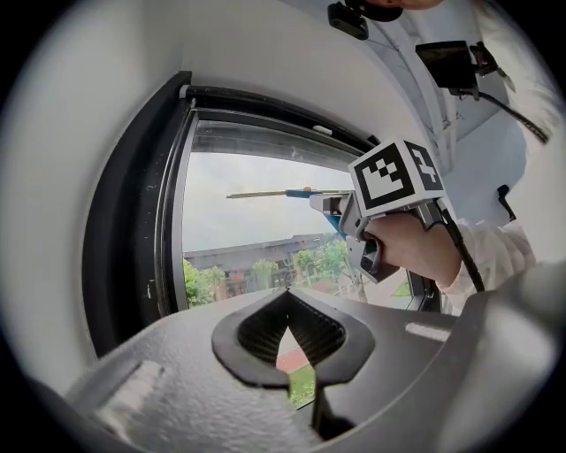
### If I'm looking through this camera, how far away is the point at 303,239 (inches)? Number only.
13.7

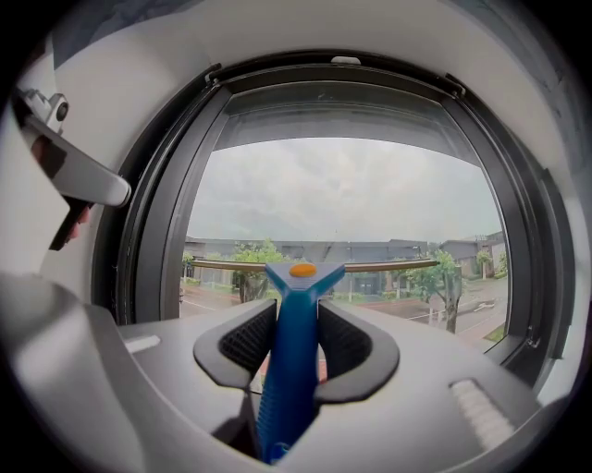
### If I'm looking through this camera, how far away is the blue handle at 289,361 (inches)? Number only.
2.7

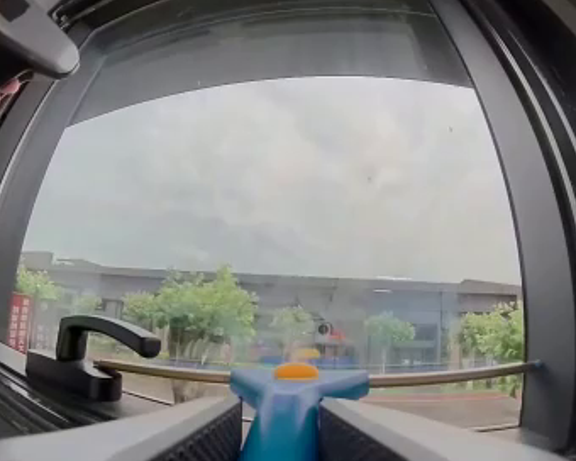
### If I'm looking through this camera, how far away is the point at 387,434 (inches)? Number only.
2.2

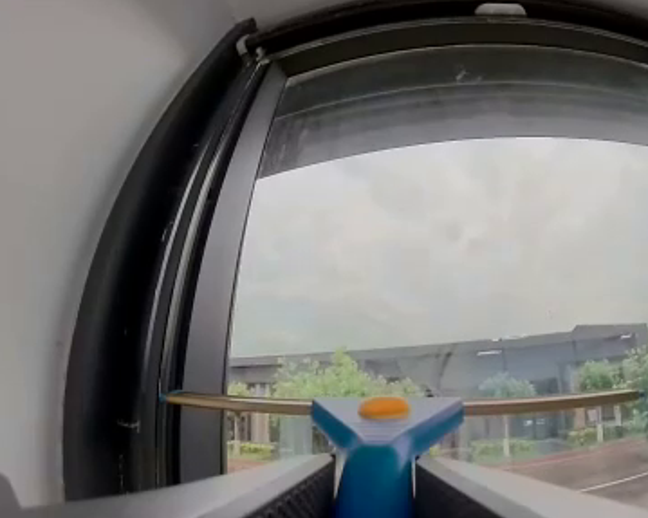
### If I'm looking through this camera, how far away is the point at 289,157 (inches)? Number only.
16.9

